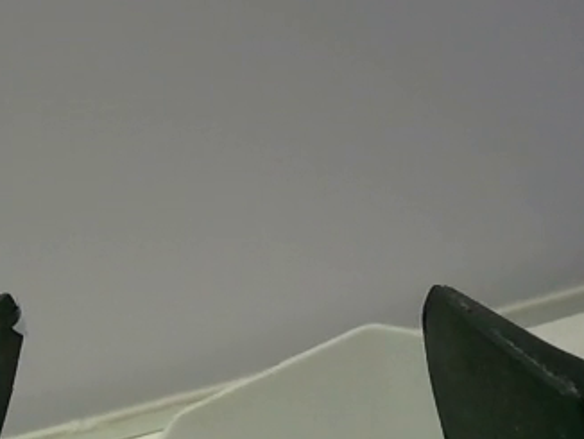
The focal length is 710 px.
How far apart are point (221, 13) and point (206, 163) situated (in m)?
0.113

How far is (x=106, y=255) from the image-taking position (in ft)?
1.790

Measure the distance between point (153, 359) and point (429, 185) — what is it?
284 mm

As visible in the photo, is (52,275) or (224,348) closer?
(52,275)

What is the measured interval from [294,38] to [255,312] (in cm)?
25.0

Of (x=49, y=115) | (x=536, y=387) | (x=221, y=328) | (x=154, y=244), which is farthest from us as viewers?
(x=221, y=328)

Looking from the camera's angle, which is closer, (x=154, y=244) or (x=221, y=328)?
(x=154, y=244)

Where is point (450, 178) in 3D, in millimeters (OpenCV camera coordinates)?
(119, -31, 547)

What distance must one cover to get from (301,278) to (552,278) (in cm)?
22.4

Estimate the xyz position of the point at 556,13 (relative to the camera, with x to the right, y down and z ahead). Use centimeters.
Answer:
(17.2, -13.5, 47.3)

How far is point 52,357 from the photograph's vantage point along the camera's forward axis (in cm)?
60.6

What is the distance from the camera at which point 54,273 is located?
54.9 cm

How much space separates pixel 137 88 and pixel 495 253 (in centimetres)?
32.7

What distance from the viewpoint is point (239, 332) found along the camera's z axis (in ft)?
2.035

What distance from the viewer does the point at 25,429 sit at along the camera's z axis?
66.2 cm

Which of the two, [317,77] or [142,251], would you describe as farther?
[142,251]

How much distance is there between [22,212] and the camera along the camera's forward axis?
509mm

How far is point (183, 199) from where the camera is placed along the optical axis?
52.4 cm

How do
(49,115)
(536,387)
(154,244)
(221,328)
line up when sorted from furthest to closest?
1. (221,328)
2. (154,244)
3. (49,115)
4. (536,387)

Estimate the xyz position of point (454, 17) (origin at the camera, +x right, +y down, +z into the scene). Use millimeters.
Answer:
(104, -131, 464)

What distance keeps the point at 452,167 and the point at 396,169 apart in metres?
0.043

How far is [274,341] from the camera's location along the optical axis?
2.078 ft

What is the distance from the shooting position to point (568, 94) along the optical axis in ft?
1.685
